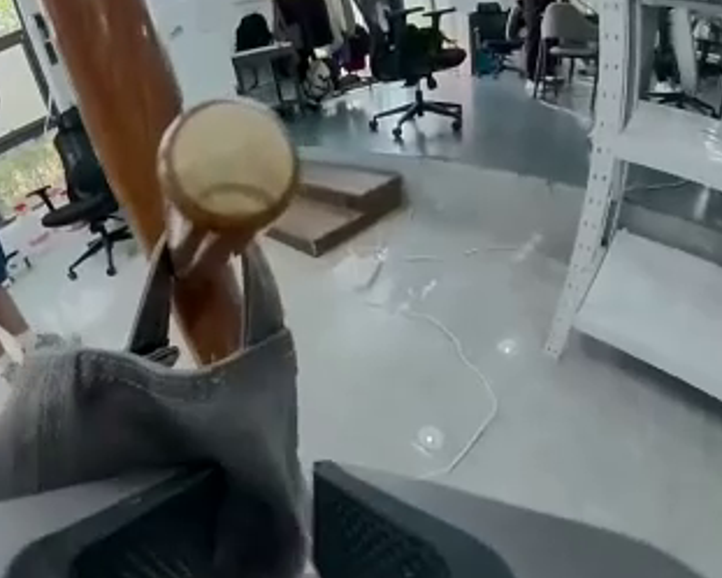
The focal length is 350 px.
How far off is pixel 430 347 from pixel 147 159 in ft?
3.81

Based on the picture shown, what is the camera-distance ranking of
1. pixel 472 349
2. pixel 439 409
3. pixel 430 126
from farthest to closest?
pixel 430 126, pixel 472 349, pixel 439 409

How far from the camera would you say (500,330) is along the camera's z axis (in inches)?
47.63

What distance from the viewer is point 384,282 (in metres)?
1.49

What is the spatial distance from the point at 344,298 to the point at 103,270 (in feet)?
5.94

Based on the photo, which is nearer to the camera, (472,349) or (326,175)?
(472,349)

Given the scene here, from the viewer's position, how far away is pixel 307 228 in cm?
176.0

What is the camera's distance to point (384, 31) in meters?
2.00

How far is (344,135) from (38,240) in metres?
2.80

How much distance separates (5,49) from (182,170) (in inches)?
151.25

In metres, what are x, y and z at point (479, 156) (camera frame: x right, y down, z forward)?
(0.628, -0.671, 1.791)

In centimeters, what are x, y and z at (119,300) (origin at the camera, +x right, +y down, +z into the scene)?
(-138.2, 6.9, 171.2)

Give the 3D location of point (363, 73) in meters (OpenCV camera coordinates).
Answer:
(0.135, -2.703, 4.096)

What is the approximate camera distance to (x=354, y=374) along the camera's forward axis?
3.699 feet

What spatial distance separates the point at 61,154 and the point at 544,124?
3399 mm

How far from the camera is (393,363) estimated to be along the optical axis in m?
1.15

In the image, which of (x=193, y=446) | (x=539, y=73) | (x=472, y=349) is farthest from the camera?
(x=539, y=73)

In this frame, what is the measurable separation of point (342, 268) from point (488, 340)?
0.71m

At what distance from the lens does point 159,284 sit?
0.10 meters

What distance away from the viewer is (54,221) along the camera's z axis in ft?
5.56

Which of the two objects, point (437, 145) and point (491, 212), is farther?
point (437, 145)

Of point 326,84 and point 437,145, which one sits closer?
point 437,145

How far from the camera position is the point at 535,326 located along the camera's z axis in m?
1.20
